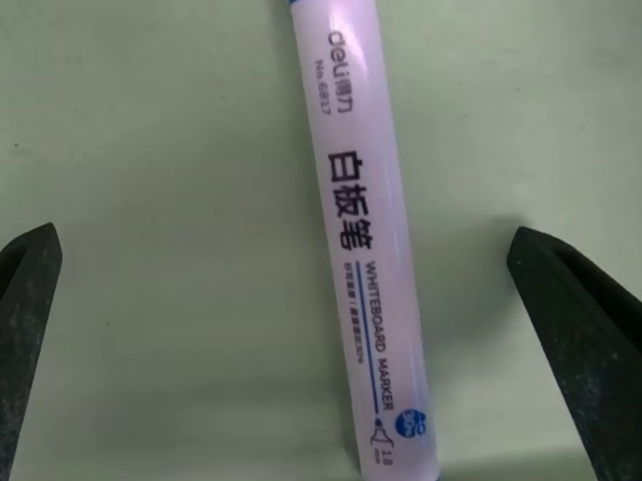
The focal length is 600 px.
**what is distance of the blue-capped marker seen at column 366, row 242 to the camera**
4.6 inches

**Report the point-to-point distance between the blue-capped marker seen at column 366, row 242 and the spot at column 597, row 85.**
2.3 inches

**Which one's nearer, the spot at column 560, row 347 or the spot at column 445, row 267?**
the spot at column 560, row 347

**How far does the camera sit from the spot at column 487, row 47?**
5.0 inches

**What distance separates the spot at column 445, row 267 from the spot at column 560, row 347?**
1.3 inches

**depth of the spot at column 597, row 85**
5.1 inches

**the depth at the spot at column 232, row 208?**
5.1 inches

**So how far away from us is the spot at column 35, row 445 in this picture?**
5.4 inches

